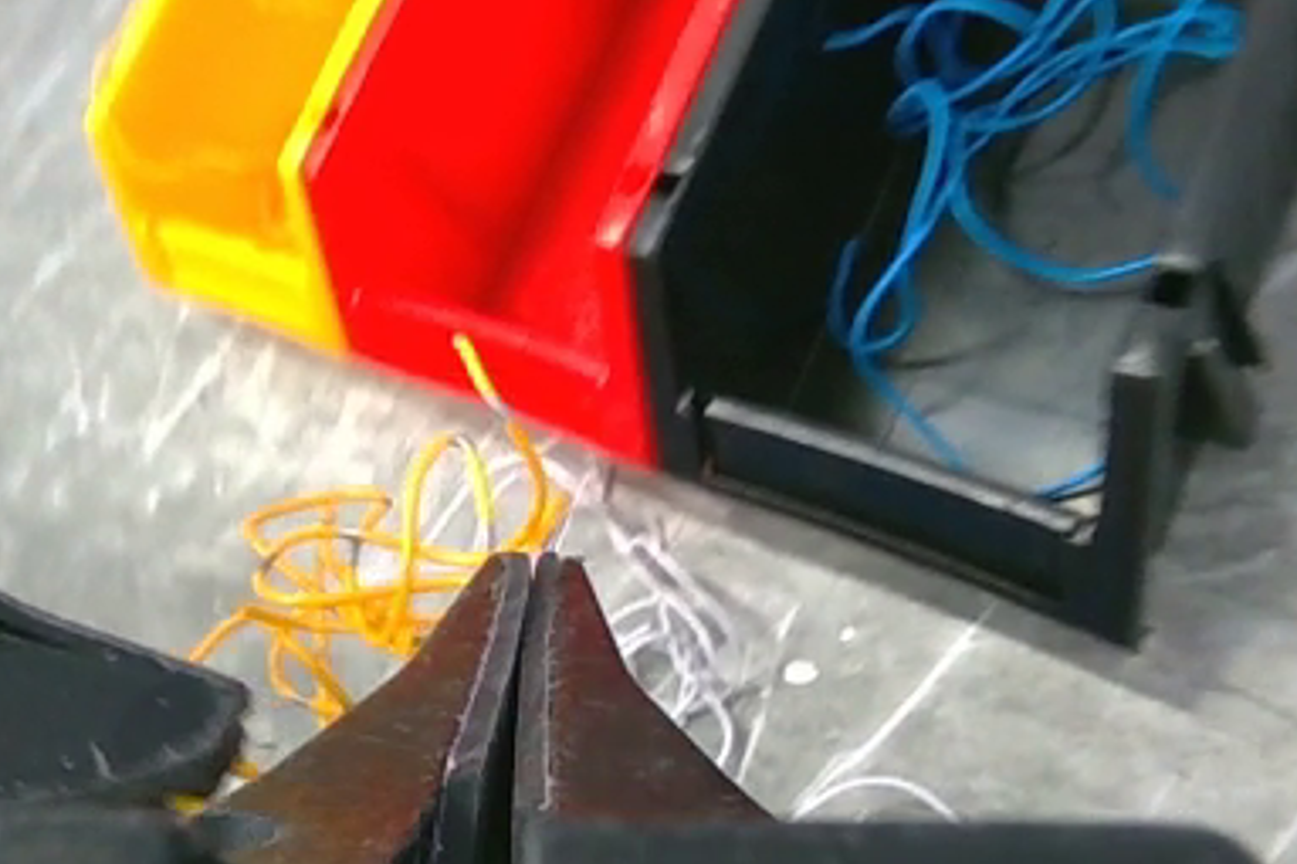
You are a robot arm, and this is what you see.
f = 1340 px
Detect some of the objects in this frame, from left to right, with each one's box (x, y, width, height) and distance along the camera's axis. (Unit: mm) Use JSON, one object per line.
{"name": "orange cable", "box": [186, 335, 383, 393], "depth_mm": 423}
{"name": "white cable", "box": [488, 454, 257, 315], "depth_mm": 349}

